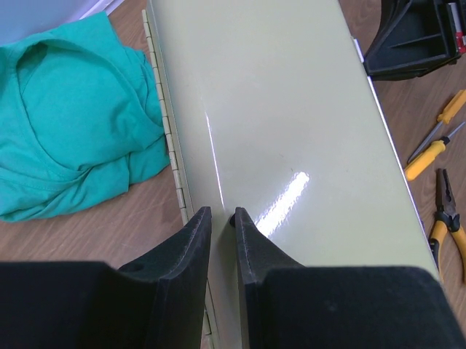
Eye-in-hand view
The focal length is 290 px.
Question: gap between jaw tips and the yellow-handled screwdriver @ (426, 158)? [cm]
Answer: 37.5 cm

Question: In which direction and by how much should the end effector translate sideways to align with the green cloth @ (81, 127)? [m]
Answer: 0.158 m to the left

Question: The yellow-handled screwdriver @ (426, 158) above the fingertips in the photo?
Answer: yes

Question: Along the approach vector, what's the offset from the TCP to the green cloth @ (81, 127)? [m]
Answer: 0.156 m

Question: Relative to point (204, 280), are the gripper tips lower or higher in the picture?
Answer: higher

